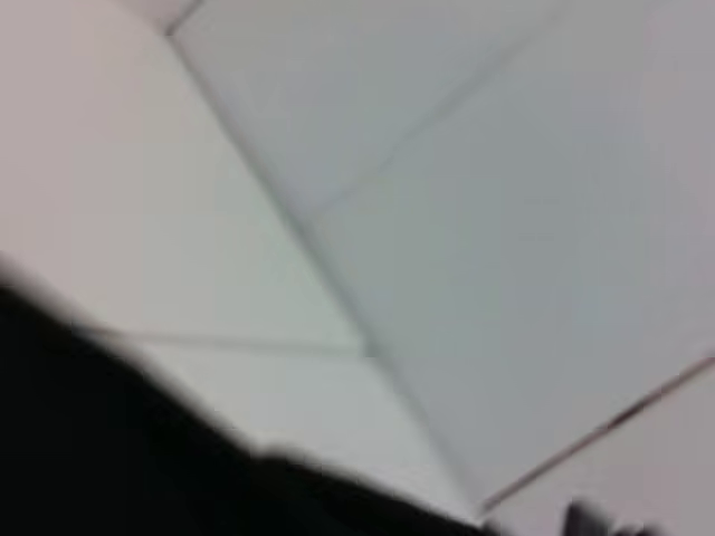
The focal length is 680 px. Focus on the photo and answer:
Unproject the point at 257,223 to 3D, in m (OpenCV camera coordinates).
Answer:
(-0.098, -0.052, 0.723)

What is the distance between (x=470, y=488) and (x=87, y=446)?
44.2cm

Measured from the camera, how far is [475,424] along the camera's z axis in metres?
0.70

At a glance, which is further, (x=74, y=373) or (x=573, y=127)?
(x=573, y=127)

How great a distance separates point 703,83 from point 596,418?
330 mm

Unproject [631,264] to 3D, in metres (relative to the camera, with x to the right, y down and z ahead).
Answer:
(0.266, -0.008, 0.648)

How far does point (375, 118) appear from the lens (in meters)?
0.79

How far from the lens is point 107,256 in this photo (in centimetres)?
46.8

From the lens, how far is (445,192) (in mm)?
742

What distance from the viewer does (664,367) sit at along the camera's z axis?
0.63 m

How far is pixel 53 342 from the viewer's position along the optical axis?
36.5cm

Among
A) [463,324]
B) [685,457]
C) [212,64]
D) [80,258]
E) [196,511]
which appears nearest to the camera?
[196,511]

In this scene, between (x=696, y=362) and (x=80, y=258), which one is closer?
(x=80, y=258)

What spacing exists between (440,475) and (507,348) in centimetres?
14.5

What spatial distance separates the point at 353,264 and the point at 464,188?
15.4 centimetres

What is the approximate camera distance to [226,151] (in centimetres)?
80.3

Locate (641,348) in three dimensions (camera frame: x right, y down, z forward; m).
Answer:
(0.270, 0.071, 0.636)

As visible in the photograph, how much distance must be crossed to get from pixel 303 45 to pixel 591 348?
50.0cm

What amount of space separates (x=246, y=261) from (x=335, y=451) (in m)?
0.20

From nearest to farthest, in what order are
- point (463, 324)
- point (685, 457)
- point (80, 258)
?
point (80, 258)
point (685, 457)
point (463, 324)

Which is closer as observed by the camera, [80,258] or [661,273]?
[80,258]

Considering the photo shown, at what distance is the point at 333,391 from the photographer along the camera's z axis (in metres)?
0.59

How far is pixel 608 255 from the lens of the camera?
2.160ft
